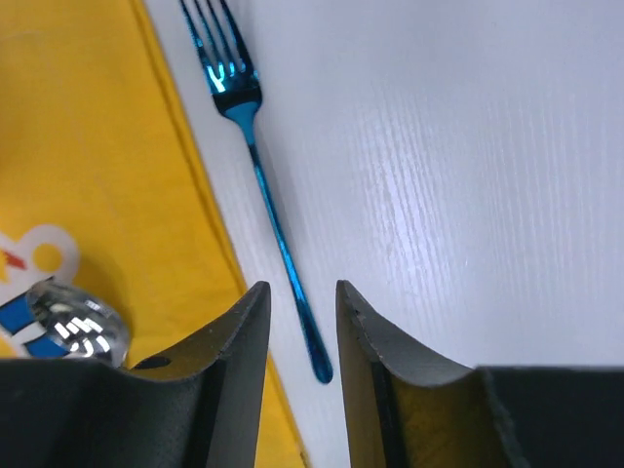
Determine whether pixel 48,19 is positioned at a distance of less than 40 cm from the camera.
yes
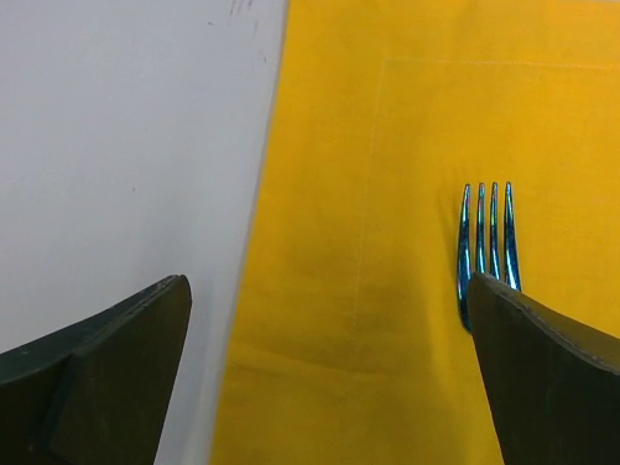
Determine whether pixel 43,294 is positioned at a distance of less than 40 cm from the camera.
yes
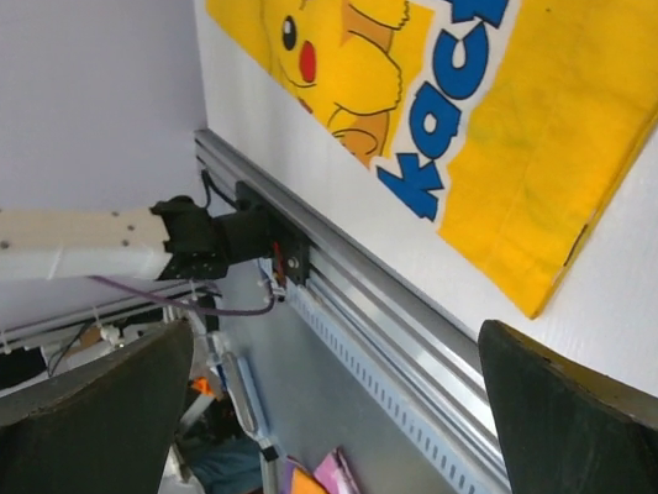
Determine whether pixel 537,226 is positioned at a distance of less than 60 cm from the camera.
yes
